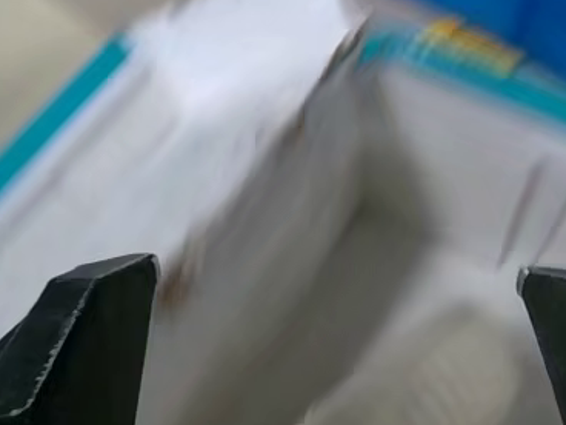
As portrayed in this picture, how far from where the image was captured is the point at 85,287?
0.073m

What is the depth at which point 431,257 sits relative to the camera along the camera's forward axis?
0.695ft

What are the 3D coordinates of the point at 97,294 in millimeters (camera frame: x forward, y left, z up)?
(74, 23, -10)

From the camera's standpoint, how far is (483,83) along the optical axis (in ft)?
0.535

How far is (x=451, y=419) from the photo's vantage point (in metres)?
0.171

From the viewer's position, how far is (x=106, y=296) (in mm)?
77

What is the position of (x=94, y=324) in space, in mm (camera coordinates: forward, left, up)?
(71, 22, -13)

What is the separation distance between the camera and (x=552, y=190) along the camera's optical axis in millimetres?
168

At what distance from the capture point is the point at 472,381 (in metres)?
0.178

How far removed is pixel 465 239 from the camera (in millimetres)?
208

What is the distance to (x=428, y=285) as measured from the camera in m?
0.205

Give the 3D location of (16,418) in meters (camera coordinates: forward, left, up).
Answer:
(0.056, 0.025, -0.019)
